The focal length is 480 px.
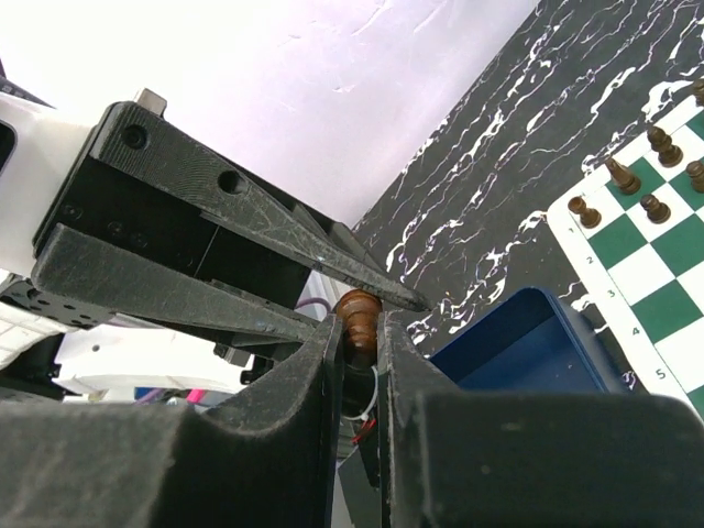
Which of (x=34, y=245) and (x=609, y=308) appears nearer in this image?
(x=34, y=245)

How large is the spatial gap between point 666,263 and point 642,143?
4.55 inches

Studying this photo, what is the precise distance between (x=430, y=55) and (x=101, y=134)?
0.57m

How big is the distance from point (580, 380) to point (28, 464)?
14.90 inches

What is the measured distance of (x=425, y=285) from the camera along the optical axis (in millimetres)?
536

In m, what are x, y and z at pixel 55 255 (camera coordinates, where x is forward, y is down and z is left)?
(0.152, -0.002, 0.090)

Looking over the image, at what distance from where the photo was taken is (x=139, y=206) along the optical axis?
0.554 ft

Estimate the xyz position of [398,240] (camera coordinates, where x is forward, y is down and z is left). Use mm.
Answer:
(613, -30, -61)

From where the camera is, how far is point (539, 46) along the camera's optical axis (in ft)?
1.79

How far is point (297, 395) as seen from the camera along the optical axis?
8.3 cm

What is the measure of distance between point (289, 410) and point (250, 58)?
596mm

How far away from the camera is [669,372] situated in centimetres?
30.2

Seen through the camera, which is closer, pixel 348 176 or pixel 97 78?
pixel 97 78

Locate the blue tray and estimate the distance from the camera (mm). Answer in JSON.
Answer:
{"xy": [534, 351], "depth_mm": 388}

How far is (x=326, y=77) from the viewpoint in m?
0.62

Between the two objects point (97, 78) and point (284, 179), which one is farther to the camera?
point (284, 179)

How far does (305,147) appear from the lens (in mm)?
673

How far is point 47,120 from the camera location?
0.16 metres
